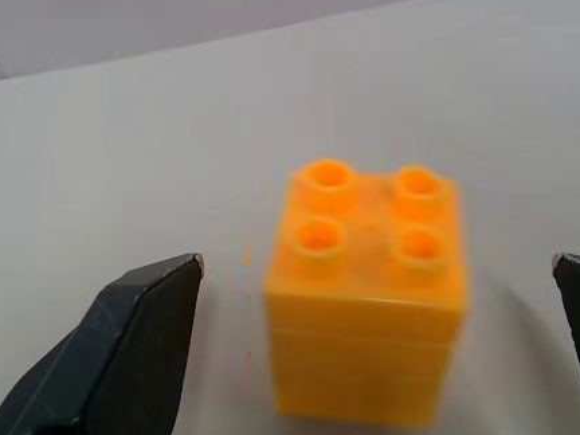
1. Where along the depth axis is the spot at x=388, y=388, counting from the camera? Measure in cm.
Looks like 9.3 cm.
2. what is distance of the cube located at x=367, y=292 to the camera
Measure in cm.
The depth is 8.1 cm.
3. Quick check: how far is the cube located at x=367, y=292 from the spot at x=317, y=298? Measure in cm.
I'd say 0.8 cm.
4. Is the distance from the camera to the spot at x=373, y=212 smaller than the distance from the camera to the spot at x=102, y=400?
No
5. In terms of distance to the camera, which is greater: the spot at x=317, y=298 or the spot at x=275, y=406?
Probably the spot at x=275, y=406.
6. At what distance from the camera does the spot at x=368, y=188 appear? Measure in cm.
9.9 cm, roughly.
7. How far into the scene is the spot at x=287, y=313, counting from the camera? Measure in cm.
Somewhere near 8.3 cm.
